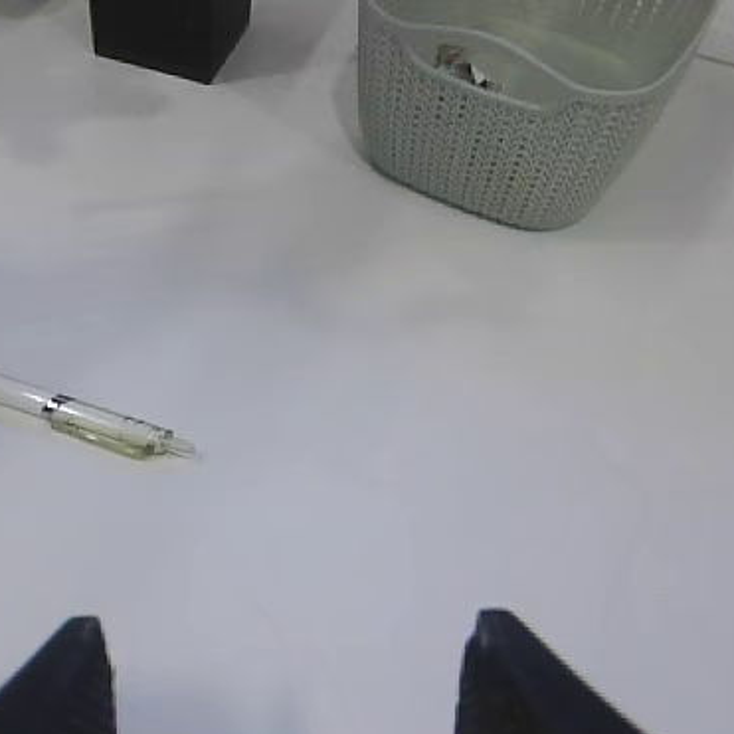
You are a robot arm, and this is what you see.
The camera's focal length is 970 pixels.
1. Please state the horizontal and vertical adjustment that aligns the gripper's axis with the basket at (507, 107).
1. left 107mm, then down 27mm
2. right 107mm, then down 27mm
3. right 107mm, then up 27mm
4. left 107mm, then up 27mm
3
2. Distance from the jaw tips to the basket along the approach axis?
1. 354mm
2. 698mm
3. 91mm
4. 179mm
1
